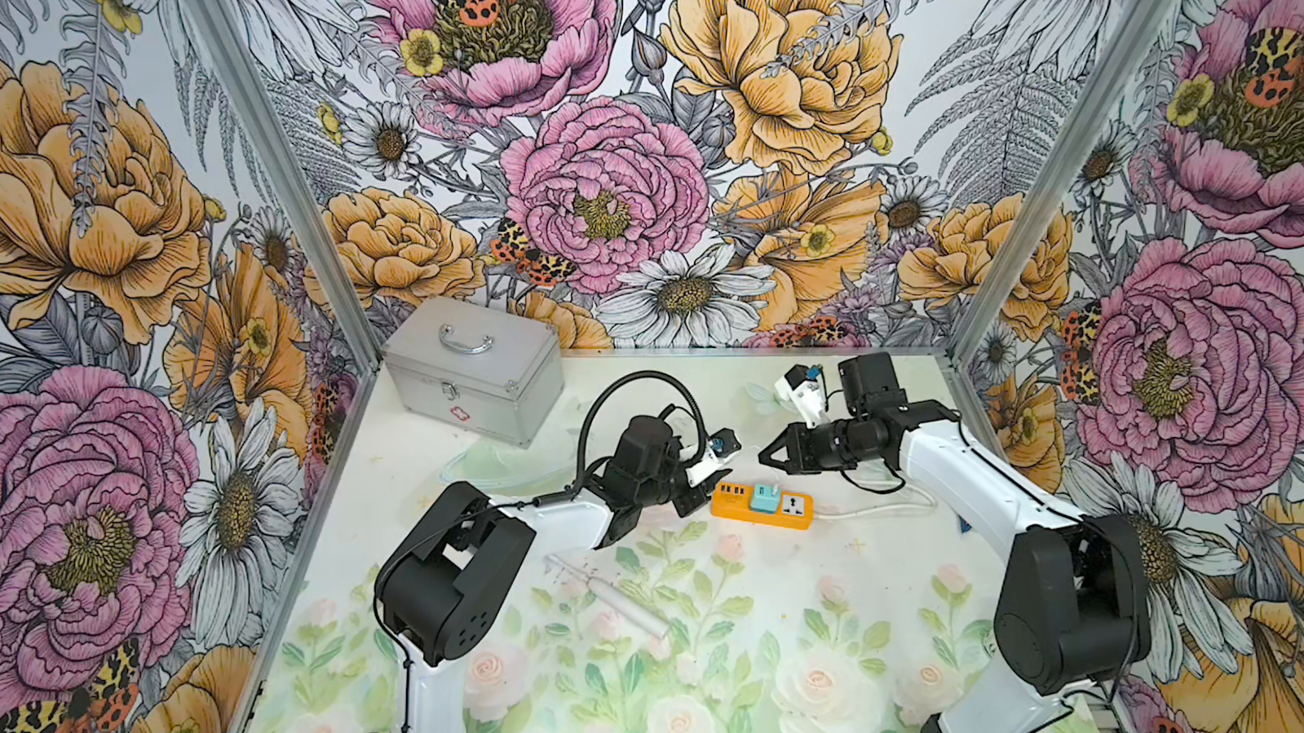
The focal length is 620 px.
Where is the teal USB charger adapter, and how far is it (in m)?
(766, 501), 0.947 m
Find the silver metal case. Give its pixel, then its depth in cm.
(498, 377), 99.3 cm
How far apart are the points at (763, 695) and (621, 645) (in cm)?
20.3
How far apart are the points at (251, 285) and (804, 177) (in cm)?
85.6
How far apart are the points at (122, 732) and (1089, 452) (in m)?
1.292
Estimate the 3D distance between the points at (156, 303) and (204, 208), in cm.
16.0
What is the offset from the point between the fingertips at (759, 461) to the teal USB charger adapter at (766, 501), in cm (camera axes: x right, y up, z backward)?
2.1, -6.5, -5.2
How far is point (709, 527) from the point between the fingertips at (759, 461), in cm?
16.2
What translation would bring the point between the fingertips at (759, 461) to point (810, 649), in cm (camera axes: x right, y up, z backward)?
6.6, -26.3, 2.4
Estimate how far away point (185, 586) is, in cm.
76.9
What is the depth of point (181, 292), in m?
0.761
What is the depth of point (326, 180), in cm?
98.8
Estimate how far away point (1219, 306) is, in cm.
71.5
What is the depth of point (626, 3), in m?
0.810
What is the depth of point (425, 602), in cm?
51.5
